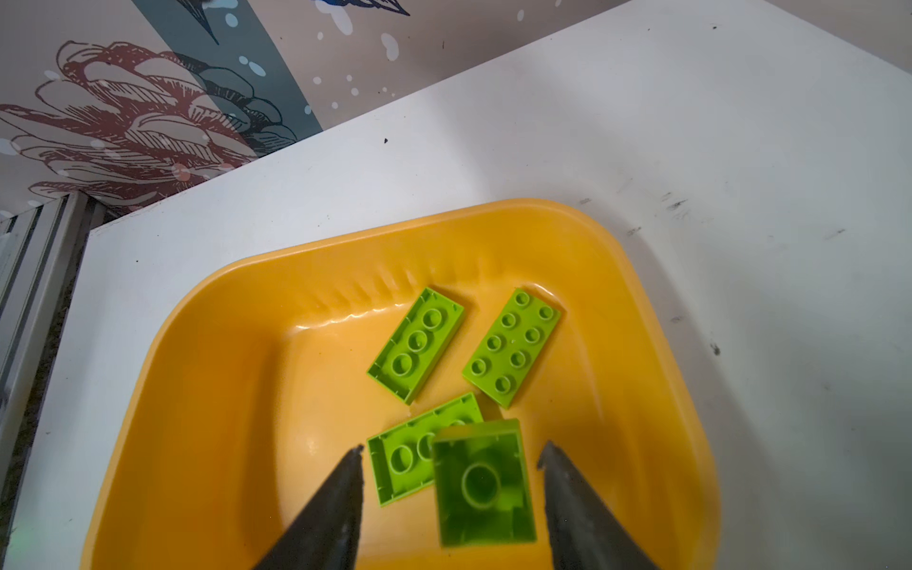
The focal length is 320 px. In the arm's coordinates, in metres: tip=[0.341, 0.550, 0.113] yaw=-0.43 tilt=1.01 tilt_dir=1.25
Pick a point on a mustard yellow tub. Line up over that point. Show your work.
Mustard yellow tub: at (197, 346)
Going straight down, the gripper lands at: (458, 464)
Gap right in the image ≈ -0.154 m
Gap up in the image ≈ 0.058 m
Image right, in the arm's axes = (cos(yaw), sin(yaw)) = (cos(-0.43), sin(-0.43)) = (0.909, -0.417)
Image up, in the arm's axes = (-sin(yaw), cos(yaw)) = (0.417, 0.909)
Move = gap right × image right + gap up × image up = -0.154 × (0.909, -0.417) + 0.058 × (0.417, 0.909) = (-0.116, 0.117) m
Target = tip + move = (0.341, 0.550) + (-0.116, 0.117) = (0.225, 0.667) m
Length of the move = √((-0.116)² + 0.117²) = 0.165 m
Lined up before the move (within 0.02 m)? 0.165 ≥ 0.02, so no
